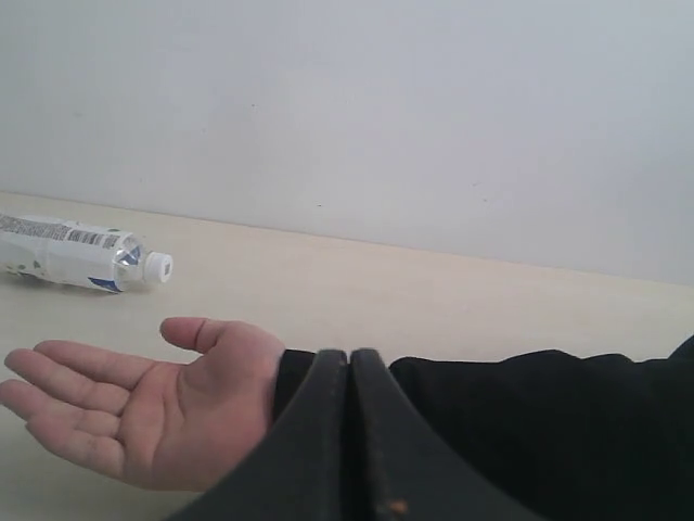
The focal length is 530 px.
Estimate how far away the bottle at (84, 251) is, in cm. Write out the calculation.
True size ~ 6.1 cm
Edges: (78, 286), (89, 225)
Apparent size = sqrt((89 - 78)**2 + (286 - 225)**2) = 62 px
Distance from the camera = focal length * true size / apparent size = 530 * 6.1 / 62 = 52.1 cm
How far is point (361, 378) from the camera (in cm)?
9.9
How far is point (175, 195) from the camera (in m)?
0.730
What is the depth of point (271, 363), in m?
0.258
